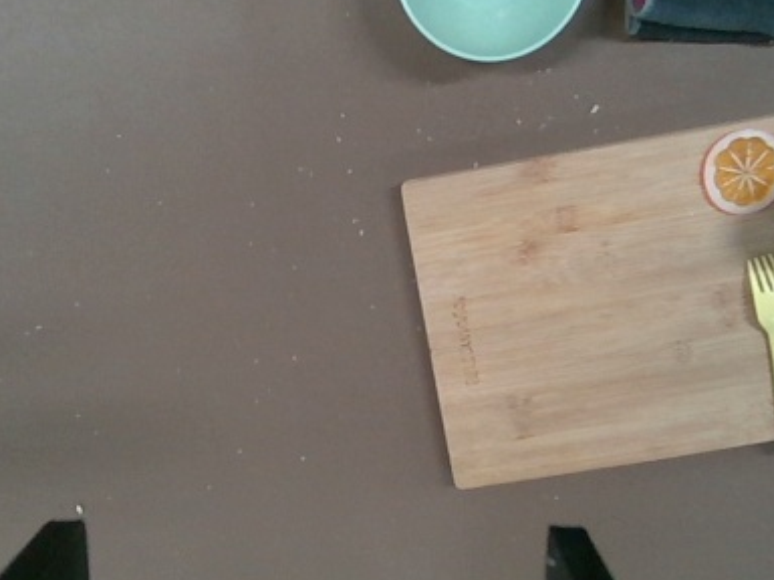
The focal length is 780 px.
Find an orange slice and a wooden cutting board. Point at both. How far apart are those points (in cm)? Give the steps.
Orange slice: at (744, 166), depth ≈ 52.5 cm
Wooden cutting board: at (597, 339), depth ≈ 56.0 cm
Offset in the image plane ≈ 15.1 cm
Depth offset = 56.0 - 52.5 = 3.5 cm
Total distance = sqrt(offset in the image plane^2 + depth offset^2) = sqrt(15.1^2 + 3.5^2) = 15.5 cm
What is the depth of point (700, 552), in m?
0.61
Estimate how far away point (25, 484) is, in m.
0.62
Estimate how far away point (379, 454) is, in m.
0.60
